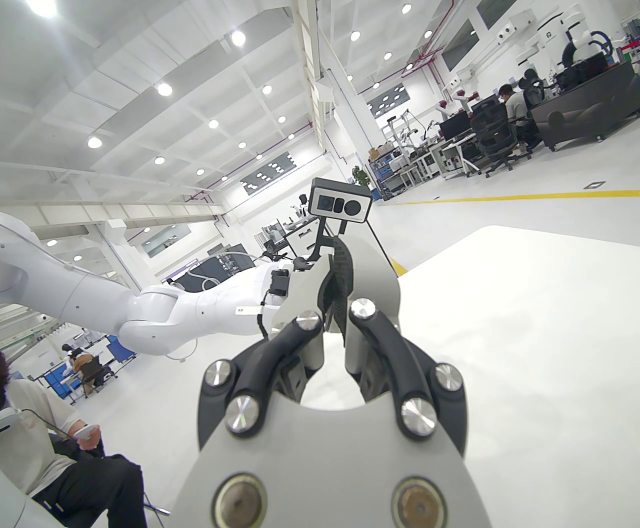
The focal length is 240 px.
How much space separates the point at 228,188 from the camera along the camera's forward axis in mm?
6439

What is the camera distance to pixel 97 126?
3054 mm

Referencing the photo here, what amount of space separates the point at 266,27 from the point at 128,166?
3297 mm

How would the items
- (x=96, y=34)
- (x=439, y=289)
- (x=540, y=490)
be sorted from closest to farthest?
(x=540, y=490)
(x=439, y=289)
(x=96, y=34)

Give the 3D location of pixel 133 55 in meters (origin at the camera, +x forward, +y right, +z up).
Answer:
(2.539, -2.200, 2.306)

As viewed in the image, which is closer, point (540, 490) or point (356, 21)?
point (540, 490)

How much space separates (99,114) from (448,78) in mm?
7461

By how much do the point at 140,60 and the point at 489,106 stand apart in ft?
15.03

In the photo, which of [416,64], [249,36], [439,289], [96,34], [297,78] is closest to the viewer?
[439,289]

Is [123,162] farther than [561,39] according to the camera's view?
Yes

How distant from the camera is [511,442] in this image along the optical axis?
0.18 metres

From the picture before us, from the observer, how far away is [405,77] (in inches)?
235.83

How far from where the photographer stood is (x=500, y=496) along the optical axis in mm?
150

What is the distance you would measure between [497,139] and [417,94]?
3785 millimetres

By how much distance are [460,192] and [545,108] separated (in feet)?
4.50

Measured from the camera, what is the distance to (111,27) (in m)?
2.16

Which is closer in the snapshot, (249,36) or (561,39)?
(561,39)

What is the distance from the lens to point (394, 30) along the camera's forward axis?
4.61 m

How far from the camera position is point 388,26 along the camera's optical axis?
4.42 metres

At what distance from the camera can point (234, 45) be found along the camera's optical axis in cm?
313.7

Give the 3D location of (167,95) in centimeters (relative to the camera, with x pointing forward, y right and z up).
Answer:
(324.3, -219.6, 224.3)

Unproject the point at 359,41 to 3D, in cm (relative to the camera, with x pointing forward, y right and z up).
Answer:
(442.3, 74.2, 408.4)

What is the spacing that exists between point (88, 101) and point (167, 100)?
975 mm
